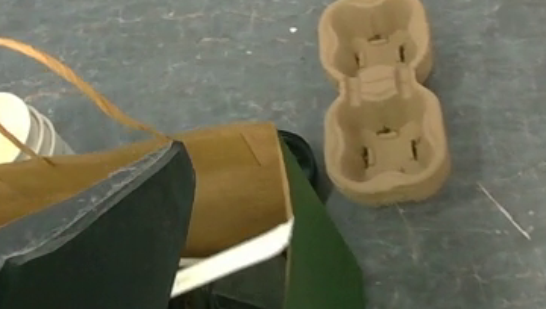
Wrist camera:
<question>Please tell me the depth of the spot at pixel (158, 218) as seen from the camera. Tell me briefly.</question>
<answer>Around 13.4 centimetres.</answer>
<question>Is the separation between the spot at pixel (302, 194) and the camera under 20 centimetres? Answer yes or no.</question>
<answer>no</answer>
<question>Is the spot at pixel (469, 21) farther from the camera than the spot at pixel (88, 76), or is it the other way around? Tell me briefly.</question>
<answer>It would be the spot at pixel (88, 76).</answer>
